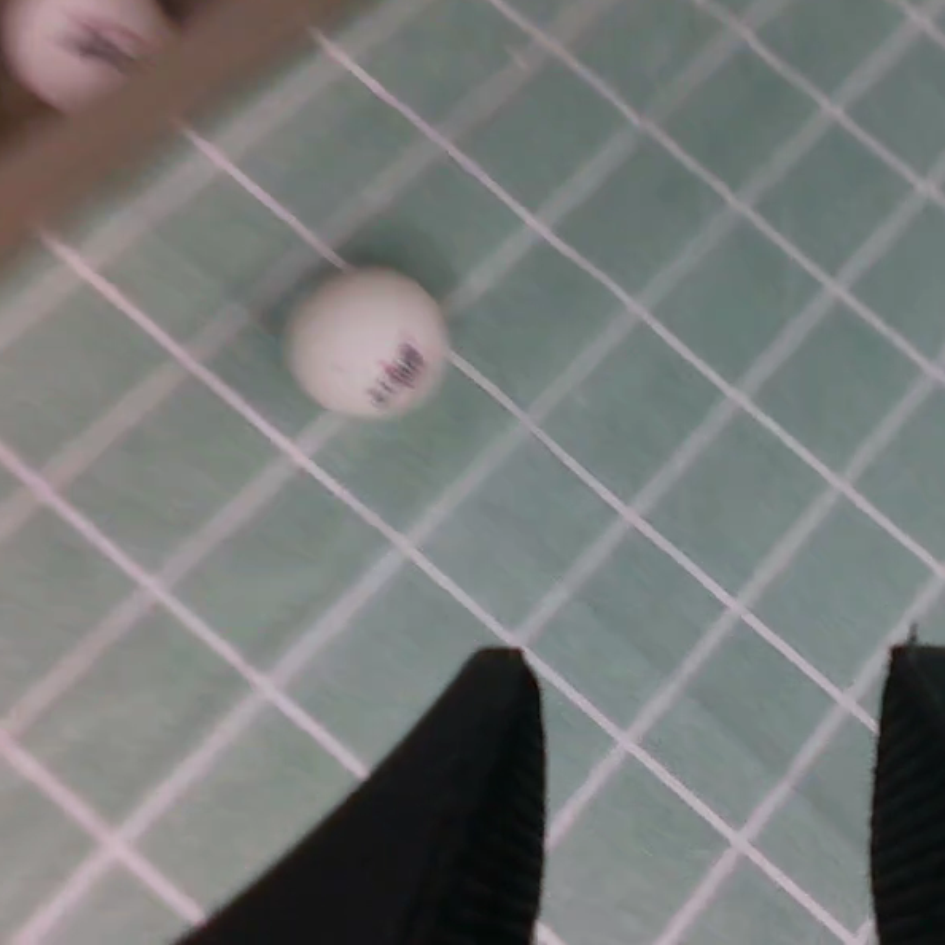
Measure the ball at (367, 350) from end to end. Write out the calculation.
True size ≈ 4.1 cm
Edges: (367, 269), (367, 416)
Size in the image = 416 - 269 = 147 px
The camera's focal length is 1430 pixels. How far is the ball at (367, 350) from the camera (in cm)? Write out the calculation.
Depth = focal length * true size / size in the image = 1430 * 4.1 / 147 = 39.9 cm
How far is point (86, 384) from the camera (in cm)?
39.5
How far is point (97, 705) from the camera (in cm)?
36.6
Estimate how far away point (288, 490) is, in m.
0.394
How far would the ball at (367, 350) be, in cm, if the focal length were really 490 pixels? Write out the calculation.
Depth = focal length * true size / size in the image = 490 * 4.1 / 147 = 13.7 cm
